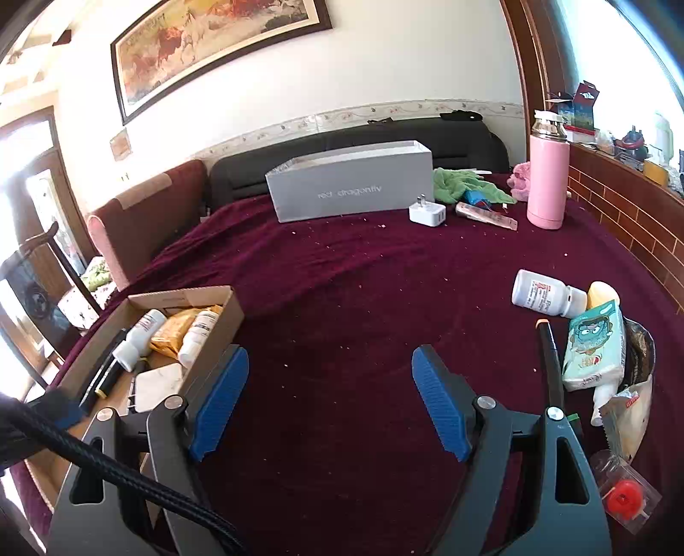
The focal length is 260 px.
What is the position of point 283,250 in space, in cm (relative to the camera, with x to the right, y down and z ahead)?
(-6.9, -4.6, 39.1)

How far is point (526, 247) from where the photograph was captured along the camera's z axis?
0.275 meters

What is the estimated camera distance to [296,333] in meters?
0.245

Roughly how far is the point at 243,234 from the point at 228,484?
1.401 ft

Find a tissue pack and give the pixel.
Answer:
(594,352)

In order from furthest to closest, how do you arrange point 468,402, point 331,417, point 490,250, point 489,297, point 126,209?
point 126,209
point 490,250
point 489,297
point 331,417
point 468,402

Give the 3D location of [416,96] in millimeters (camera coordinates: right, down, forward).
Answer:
(530, -1112, 1241)

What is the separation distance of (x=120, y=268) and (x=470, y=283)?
1446mm

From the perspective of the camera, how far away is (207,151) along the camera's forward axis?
5.301 ft

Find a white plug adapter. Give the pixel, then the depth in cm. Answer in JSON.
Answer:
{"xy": [426, 213], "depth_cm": 35.9}

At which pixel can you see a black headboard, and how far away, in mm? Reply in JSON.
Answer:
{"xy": [364, 137], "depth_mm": 1300}

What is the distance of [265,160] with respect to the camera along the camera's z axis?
144.1 centimetres

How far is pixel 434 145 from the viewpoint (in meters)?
1.218

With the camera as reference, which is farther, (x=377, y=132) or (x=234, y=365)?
(x=377, y=132)

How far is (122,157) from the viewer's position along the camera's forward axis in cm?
165.6

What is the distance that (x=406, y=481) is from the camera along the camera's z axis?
11.8 cm

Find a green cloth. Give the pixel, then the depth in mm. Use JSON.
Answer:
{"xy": [465, 183], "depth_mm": 437}

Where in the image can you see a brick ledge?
(619, 213)

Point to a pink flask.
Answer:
(546,180)

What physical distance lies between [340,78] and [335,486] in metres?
1.760

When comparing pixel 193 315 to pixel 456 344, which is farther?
pixel 193 315

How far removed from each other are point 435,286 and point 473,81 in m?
1.667

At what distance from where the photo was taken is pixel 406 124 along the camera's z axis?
1.258 meters
